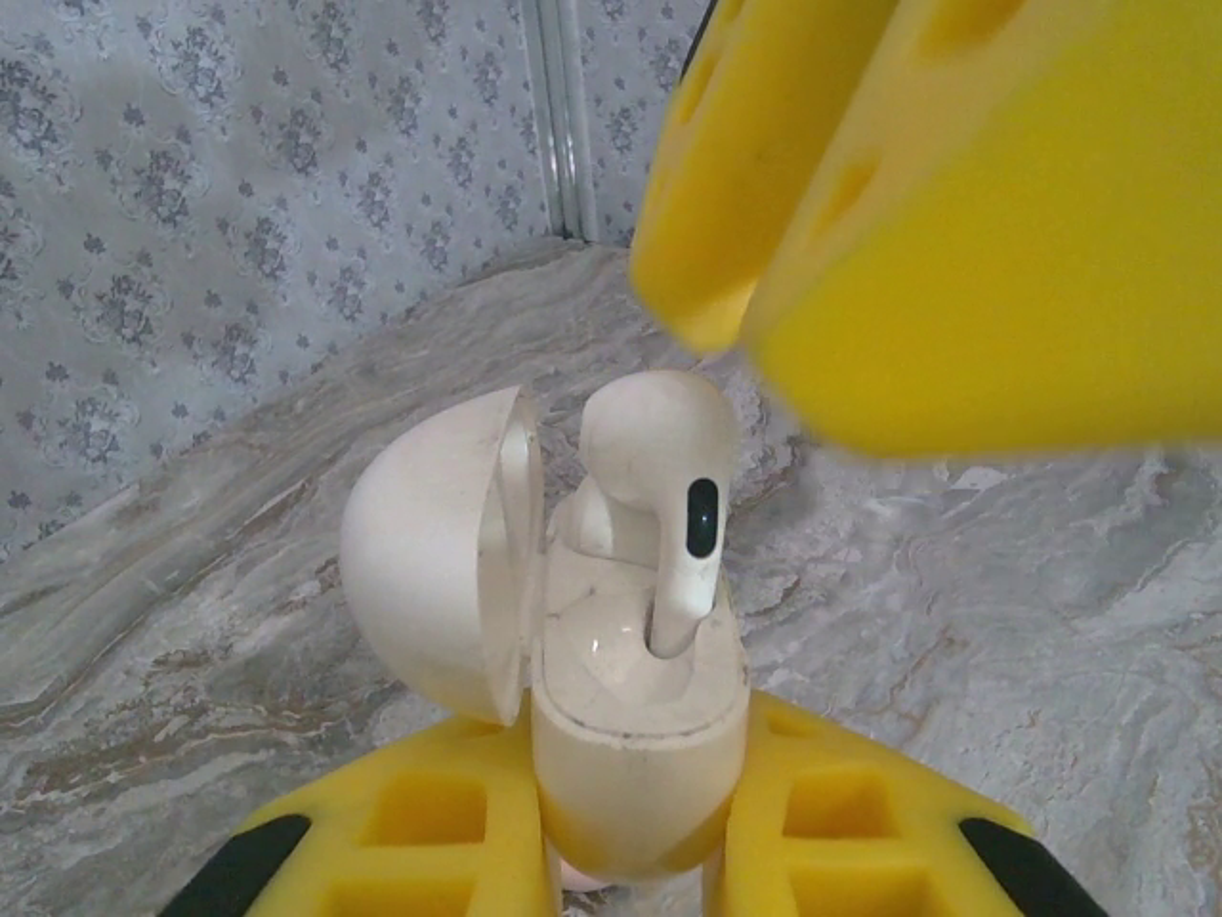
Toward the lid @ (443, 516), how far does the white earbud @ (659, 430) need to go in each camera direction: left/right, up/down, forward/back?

Left by 1.9 cm, down by 0.8 cm, back by 1.0 cm

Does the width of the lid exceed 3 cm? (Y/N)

N

